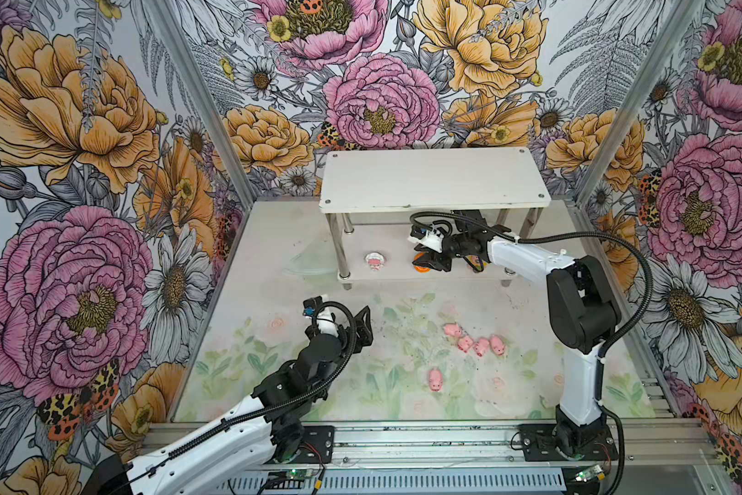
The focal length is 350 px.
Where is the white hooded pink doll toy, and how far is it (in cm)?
(375, 260), 92.2 cm
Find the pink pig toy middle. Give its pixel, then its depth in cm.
(481, 346), 87.0 cm
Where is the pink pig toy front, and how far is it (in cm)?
(435, 378), 82.6 cm
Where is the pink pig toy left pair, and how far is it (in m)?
(464, 343), 0.874 m
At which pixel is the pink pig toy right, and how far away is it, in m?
(495, 342), 0.883 m
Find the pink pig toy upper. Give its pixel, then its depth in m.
(453, 329), 0.900 m
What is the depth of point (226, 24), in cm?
83.1
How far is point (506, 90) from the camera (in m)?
0.975
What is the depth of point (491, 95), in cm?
98.3
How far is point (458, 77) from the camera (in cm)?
94.1
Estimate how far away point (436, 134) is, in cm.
107.0
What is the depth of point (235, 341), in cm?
89.6
